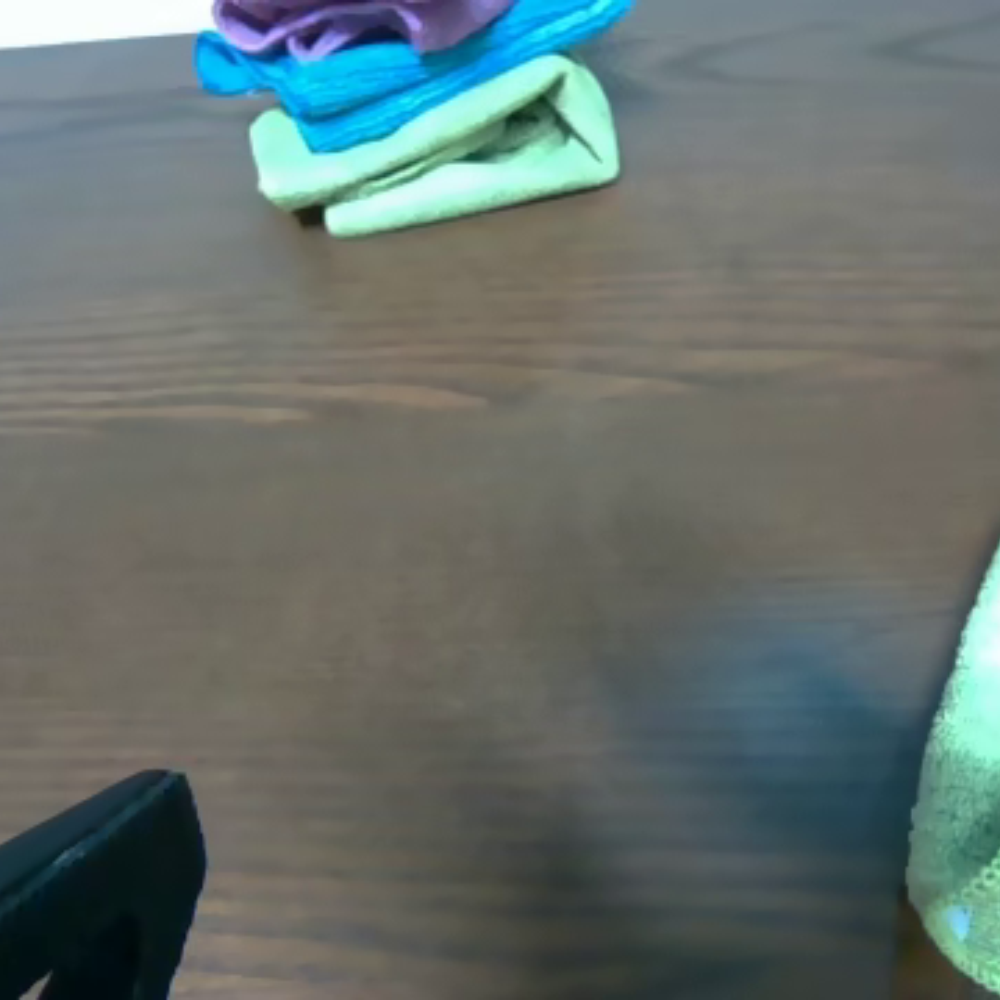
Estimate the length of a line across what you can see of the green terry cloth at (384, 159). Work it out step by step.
Real size ~ 15.0 cm
Opposite edges: (259, 184), (610, 116)
Size in pixels = sqrt((610 - 259)**2 + (184 - 116)**2) = 358 px
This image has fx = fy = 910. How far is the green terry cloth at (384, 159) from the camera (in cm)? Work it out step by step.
Distance from the camera = focal length * real size / size in pixels = 910 * 15.0 / 358 = 38.1 cm
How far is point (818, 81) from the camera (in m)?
0.46
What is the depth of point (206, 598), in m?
0.27
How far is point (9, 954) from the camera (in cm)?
6.7
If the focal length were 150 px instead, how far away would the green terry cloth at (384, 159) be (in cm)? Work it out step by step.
Distance from the camera = focal length * real size / size in pixels = 150 * 15.0 / 358 = 6.3 cm
